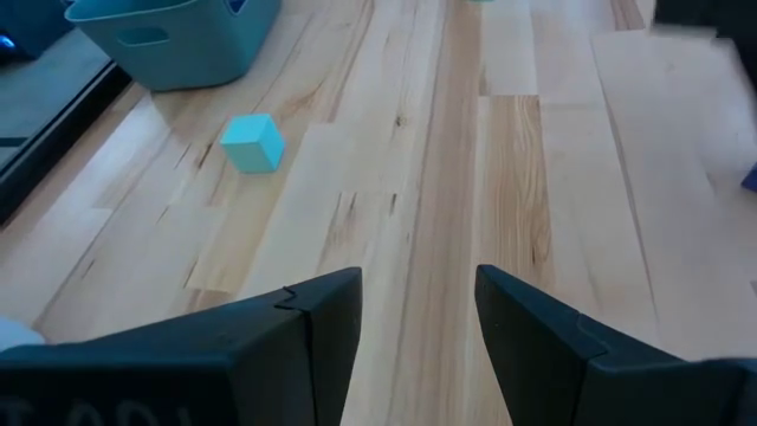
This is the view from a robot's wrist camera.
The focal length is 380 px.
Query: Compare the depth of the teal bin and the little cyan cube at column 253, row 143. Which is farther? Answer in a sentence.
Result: For the teal bin versus the little cyan cube at column 253, row 143, the deeper object is the teal bin.
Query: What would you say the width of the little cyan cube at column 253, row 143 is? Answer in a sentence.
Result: The true width of the little cyan cube at column 253, row 143 is 4.5 centimeters.
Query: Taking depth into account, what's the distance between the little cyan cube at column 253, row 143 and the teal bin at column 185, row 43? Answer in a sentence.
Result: Measured in 3D, the distance from the little cyan cube at column 253, row 143 to the teal bin at column 185, row 43 is 13.8 centimeters.
